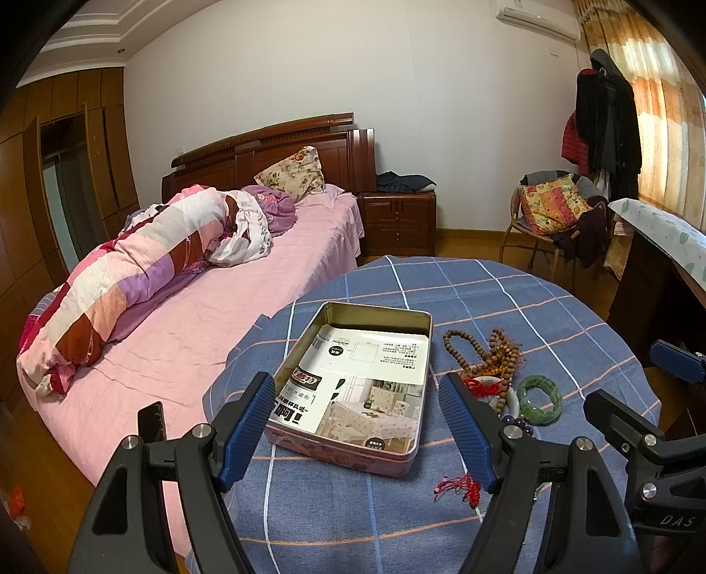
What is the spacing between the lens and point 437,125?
66.52 inches

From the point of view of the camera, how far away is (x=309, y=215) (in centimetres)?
147.7

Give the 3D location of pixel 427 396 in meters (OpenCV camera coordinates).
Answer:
(0.082, 0.103, 0.288)

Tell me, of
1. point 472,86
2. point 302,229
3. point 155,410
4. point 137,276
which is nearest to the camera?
point 155,410

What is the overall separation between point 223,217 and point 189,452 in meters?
1.17

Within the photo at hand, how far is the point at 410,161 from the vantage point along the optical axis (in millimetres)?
1895

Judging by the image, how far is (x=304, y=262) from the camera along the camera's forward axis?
961mm

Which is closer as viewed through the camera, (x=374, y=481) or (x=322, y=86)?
(x=374, y=481)

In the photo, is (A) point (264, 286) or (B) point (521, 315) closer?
(B) point (521, 315)

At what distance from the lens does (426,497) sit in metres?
0.19

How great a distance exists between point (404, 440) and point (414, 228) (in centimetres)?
173.7

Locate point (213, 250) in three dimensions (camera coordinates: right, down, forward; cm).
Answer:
(-57.4, -22.3, 97.9)

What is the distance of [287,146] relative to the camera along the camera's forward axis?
1.73 meters

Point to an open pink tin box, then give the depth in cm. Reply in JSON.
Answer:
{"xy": [349, 446], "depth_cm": 19.7}

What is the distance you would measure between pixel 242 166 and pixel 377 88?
121.5 centimetres

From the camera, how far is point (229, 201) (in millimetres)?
1088

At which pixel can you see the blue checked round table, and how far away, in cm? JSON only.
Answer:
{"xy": [463, 287], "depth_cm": 45.3}

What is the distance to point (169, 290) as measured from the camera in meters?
0.82

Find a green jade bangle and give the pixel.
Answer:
(539,400)

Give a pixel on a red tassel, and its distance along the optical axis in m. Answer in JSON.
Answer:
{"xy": [459, 486], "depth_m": 0.192}

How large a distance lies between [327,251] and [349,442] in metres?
0.94
